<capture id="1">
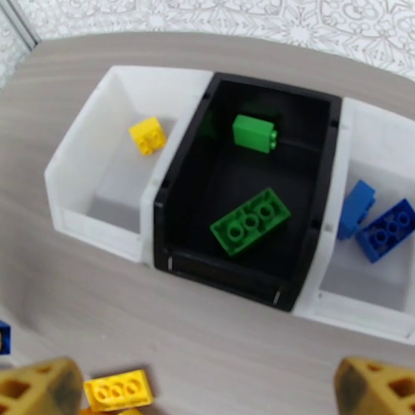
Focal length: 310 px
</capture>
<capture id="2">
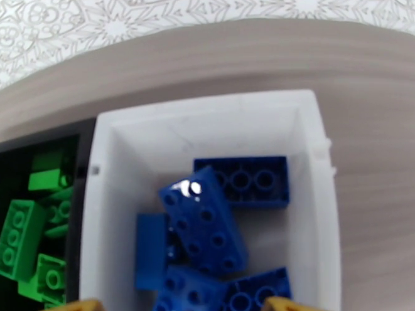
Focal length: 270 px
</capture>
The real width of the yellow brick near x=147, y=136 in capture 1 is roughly 1.3 in.
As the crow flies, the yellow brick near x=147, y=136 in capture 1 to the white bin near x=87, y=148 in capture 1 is 2.5 in.
